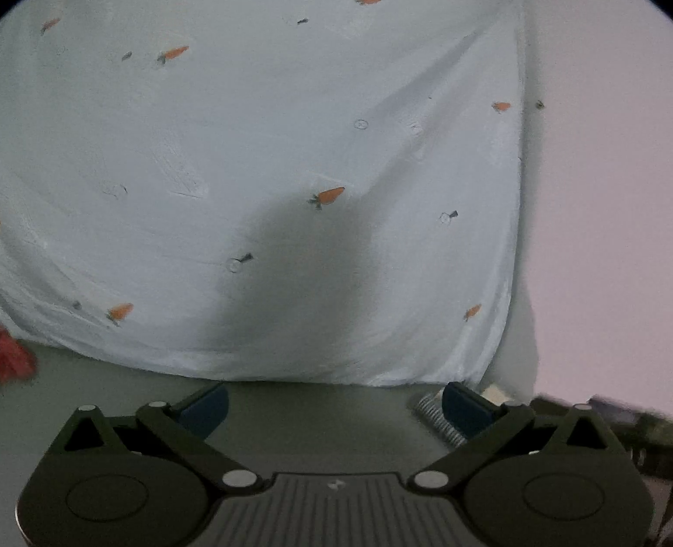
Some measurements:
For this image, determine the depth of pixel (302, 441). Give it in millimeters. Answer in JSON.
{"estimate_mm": 510}
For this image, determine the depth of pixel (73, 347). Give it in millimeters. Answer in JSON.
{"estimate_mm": 563}
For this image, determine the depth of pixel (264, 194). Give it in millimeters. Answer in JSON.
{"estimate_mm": 594}
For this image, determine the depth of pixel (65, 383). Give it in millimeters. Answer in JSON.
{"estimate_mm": 465}
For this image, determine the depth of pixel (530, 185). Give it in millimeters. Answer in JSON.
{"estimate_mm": 702}
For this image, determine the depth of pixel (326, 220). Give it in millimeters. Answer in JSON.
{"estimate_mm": 629}
